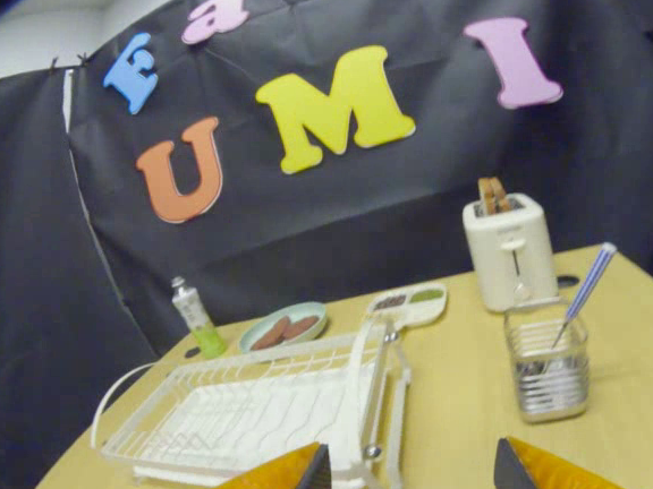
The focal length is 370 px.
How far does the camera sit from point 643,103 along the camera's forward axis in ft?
1.929

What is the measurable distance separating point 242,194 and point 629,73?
106.6 centimetres

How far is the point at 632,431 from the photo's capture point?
200mm

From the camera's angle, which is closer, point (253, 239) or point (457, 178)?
point (457, 178)

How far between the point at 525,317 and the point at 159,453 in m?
0.555

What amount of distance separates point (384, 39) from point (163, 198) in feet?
2.502

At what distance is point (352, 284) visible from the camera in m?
0.905

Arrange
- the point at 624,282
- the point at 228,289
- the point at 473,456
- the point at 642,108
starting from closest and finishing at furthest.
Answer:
the point at 473,456, the point at 624,282, the point at 642,108, the point at 228,289

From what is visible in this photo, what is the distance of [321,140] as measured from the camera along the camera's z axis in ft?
2.841

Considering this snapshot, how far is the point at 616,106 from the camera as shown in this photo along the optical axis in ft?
2.042

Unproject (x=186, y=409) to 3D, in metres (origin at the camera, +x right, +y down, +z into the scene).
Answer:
(-0.263, 0.305, 0.541)

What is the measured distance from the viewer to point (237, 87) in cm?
88.7

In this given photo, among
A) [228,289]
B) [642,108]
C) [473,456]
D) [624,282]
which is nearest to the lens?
[473,456]

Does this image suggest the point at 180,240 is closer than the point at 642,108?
No

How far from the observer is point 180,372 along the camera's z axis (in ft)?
1.891

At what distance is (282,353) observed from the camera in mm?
519

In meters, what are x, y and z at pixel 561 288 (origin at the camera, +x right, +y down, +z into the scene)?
(0.414, 0.077, 0.548)

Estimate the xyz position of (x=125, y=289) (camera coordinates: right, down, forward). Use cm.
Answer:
(-69.2, 13.1, 109.0)

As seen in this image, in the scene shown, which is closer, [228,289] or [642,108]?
[642,108]

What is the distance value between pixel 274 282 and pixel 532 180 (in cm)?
70.3

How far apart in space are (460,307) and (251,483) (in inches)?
24.14

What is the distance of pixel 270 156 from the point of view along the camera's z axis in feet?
2.955

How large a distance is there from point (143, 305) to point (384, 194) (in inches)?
33.61
